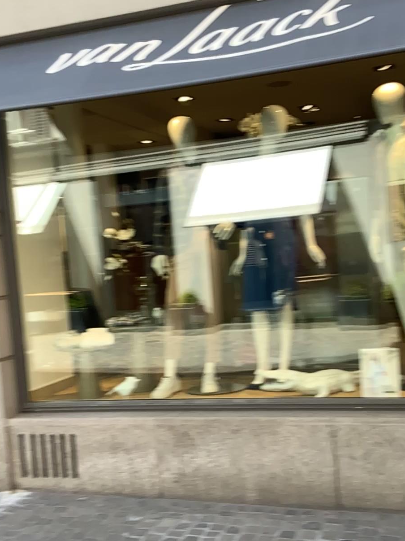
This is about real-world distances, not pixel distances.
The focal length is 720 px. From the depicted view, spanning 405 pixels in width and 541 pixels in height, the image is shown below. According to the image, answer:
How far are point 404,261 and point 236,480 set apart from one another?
1655mm

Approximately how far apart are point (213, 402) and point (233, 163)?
1.63 metres

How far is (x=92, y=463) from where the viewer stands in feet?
14.9

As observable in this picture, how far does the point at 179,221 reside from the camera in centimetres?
497

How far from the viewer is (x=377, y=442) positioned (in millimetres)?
3979

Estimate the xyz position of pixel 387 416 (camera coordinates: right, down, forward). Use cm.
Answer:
(104, 82, 398)

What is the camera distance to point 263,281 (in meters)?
4.65

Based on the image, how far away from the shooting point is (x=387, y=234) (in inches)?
174

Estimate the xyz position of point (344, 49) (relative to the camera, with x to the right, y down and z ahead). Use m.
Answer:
(0.68, -1.05, 3.46)

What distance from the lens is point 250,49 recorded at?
3.63 m

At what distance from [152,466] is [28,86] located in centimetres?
234

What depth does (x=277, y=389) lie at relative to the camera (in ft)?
14.7

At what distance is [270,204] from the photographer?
4.74 meters

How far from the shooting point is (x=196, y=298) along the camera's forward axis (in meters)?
4.94

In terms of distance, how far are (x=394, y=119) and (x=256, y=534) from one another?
2590 mm

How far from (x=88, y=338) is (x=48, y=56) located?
6.04ft

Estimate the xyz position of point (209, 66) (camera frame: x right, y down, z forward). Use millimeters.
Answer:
(38, -1023, 3650)
